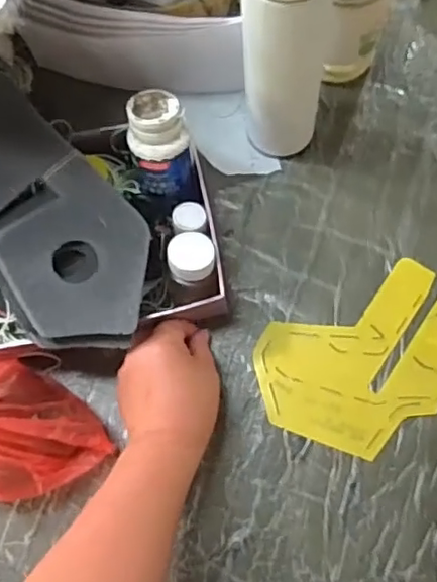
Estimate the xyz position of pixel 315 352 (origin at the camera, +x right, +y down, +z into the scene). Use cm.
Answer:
(8.6, 5.4, 52.5)

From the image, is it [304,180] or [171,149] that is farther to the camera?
[304,180]

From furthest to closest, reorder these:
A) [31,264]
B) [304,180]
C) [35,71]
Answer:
[35,71], [304,180], [31,264]

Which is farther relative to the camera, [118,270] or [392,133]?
[392,133]

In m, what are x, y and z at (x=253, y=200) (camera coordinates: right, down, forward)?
(0.035, -0.084, 0.568)

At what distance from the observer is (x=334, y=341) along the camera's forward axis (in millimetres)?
527

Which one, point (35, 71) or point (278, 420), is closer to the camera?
point (278, 420)

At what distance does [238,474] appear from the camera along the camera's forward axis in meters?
0.501

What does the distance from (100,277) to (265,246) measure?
16.4 centimetres

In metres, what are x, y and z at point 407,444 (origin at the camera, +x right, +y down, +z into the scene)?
(0.160, 0.129, 0.496)

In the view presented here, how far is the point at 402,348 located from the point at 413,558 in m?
0.171

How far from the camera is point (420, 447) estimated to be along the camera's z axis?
495 millimetres

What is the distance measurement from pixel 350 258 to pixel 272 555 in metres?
0.262

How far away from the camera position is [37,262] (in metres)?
0.466

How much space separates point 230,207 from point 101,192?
128 millimetres

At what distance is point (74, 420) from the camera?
0.493m

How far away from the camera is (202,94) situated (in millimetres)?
597

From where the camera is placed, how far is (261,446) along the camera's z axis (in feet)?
1.666

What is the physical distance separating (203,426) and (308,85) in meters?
0.286

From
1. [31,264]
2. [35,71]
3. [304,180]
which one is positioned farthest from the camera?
[35,71]

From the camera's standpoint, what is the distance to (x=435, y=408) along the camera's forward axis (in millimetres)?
502

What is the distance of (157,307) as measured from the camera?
52.4 centimetres

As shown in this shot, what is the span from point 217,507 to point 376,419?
152mm
